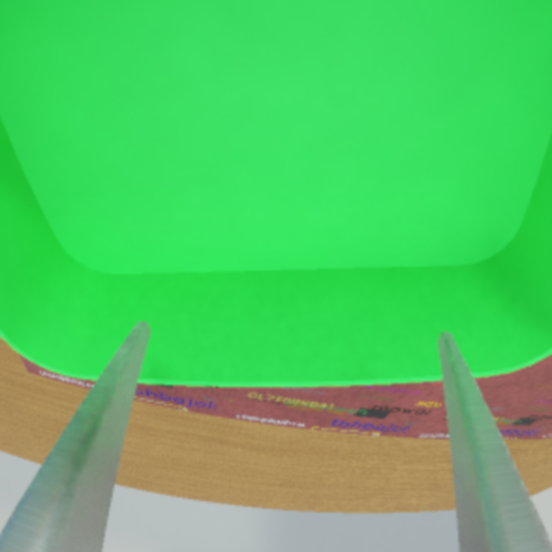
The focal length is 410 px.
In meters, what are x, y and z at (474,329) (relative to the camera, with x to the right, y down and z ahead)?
(0.115, 0.032, 0.219)

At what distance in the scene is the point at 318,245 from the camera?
0.250 m

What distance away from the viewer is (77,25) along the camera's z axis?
0.511ft

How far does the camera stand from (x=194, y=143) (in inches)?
8.02

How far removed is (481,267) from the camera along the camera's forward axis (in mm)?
247

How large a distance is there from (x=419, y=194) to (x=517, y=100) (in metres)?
0.076

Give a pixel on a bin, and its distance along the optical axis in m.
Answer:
(291,126), 0.194 m

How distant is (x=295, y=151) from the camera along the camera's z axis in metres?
0.204

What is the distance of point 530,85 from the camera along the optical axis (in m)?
0.161

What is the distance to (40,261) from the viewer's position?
0.786 feet

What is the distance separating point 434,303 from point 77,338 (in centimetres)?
22.5

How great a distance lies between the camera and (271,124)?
0.194 meters

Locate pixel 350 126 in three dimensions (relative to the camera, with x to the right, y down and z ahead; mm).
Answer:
(36, -74, 191)

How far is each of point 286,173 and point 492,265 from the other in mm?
147
